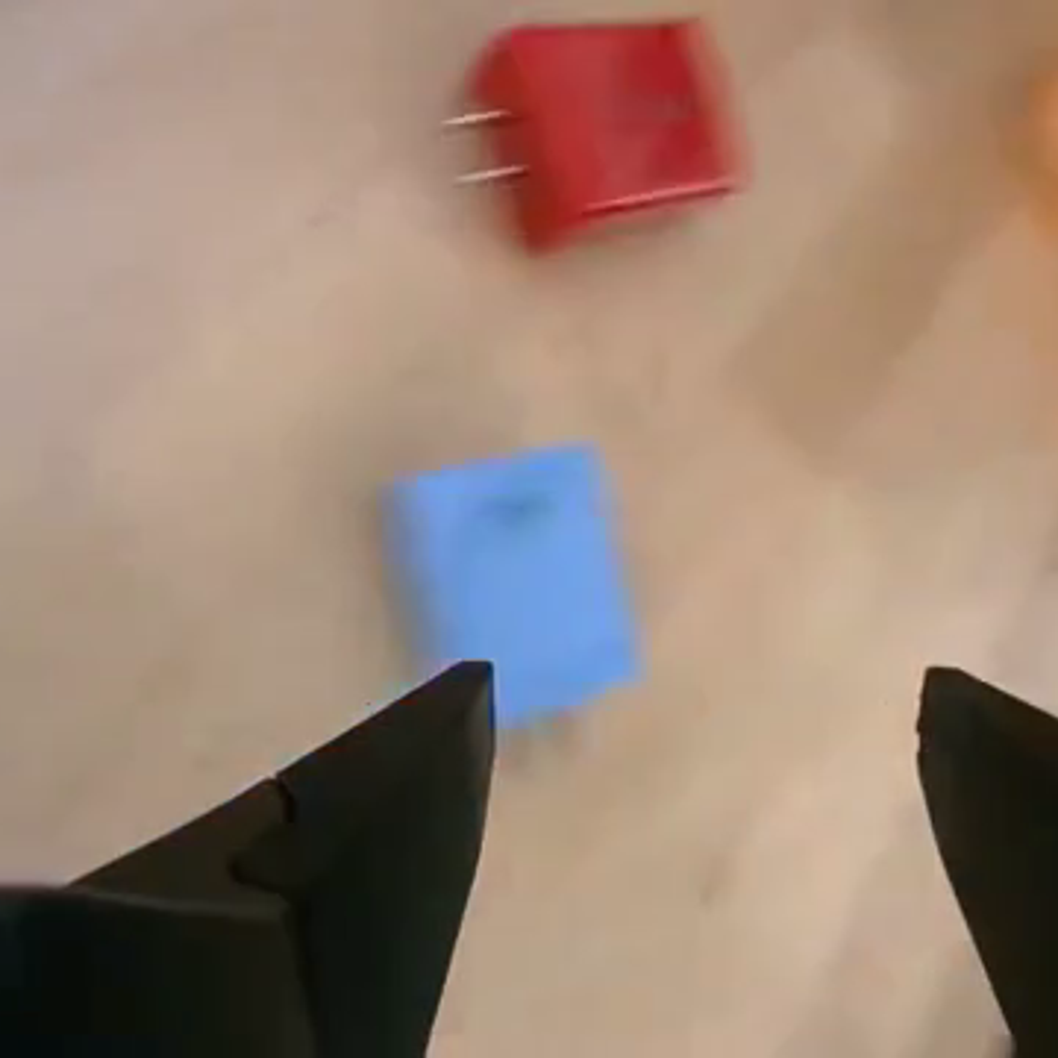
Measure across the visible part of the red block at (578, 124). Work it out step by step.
True span ~ 6.4 cm
Opposite edges: (480, 157), (709, 81)
Span in pixels = sqrt((709 - 480)**2 + (157 - 81)**2) = 241 px
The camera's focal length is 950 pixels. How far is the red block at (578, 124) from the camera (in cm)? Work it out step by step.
Distance = focal length * true span / span in pixels = 950 * 6.4 / 241 = 25.2 cm
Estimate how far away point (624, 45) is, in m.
0.239
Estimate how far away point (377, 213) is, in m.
0.229
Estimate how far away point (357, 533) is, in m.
0.220
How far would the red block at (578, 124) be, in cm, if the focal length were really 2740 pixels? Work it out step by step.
Distance = focal length * true span / span in pixels = 2740 * 6.4 / 241 = 72.8 cm
